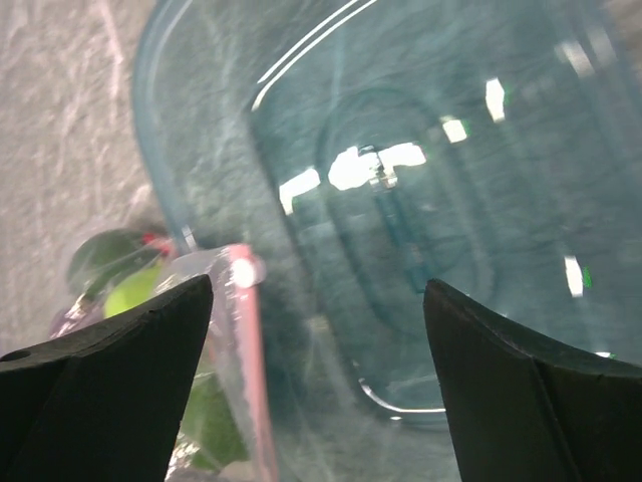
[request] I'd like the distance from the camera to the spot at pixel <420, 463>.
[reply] around 11.4 inches
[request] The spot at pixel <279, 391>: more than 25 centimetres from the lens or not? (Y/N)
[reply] Y
